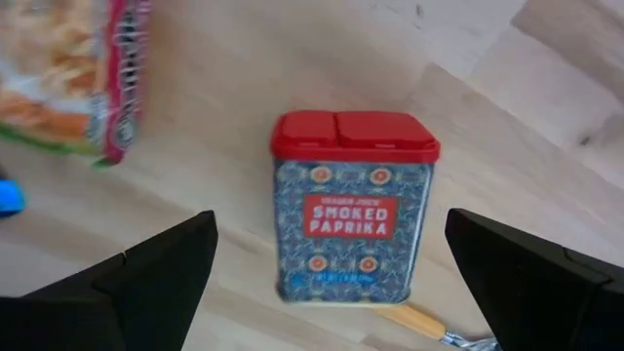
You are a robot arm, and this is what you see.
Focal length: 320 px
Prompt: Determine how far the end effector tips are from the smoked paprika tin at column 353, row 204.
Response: 2.0 centimeters

